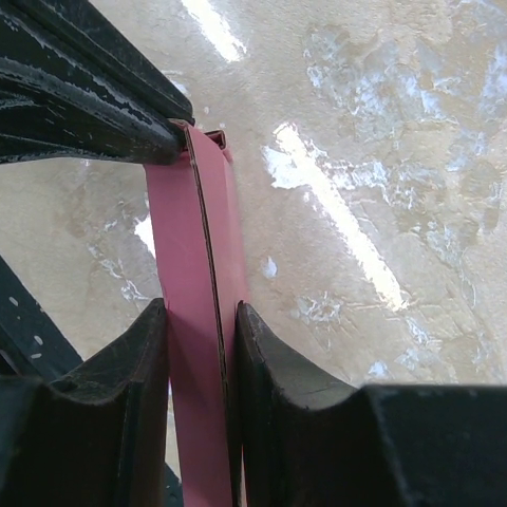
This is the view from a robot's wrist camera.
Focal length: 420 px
> What's the left-right separation from the fingertips to the red packet? Answer in inches. Tell me briefly.
Just about 0.1 inches to the left.
